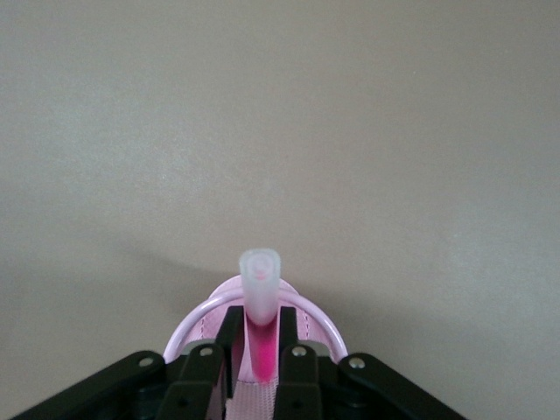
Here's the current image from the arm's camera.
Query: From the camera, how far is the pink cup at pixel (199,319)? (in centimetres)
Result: 17.0
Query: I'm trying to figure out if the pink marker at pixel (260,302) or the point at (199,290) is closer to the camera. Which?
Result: pink marker at pixel (260,302)
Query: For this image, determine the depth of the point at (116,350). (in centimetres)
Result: 24.2
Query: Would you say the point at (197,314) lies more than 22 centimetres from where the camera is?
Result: No.
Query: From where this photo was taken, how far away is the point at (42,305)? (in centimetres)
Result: 24.0
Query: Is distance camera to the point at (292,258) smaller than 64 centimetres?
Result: Yes.
